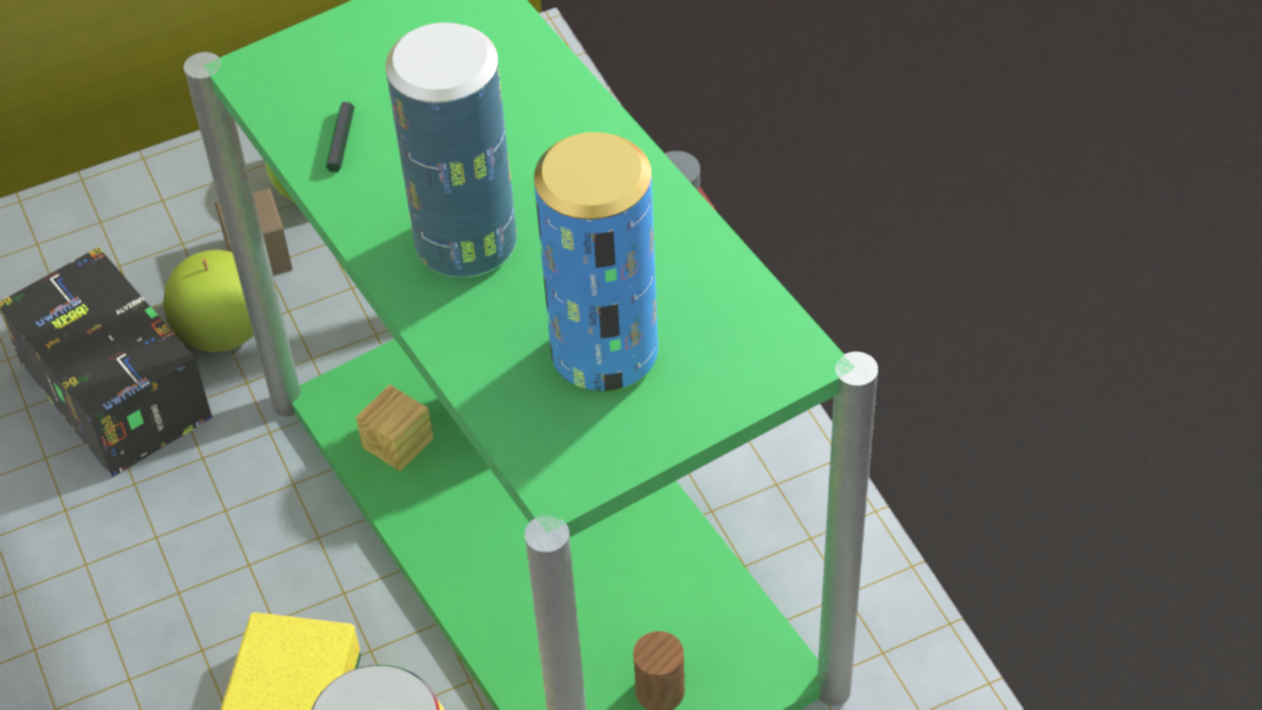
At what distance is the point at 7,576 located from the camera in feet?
4.652

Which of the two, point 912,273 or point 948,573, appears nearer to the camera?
point 948,573

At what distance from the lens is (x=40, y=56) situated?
162.7 centimetres

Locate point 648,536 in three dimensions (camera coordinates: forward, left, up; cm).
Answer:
(140.4, -1.1, -11.4)

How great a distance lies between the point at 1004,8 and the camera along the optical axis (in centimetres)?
286.1

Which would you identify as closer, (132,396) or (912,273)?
(132,396)

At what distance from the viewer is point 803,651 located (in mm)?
1349

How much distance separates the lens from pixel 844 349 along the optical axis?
2.522 metres

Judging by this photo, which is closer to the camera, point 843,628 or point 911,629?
point 843,628

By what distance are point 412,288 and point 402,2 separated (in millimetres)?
215

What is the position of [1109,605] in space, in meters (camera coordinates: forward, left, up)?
(2.300, -0.491, -0.257)

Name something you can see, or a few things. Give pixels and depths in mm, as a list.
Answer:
- can (453, 148): 1070 mm

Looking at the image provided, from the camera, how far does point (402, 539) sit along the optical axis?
1.409 m

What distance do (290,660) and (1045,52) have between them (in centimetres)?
173.5

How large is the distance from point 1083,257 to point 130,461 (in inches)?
56.14

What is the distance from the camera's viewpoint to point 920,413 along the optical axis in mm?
2462

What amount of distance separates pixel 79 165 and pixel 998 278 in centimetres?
120.8

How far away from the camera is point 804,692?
1.331 metres
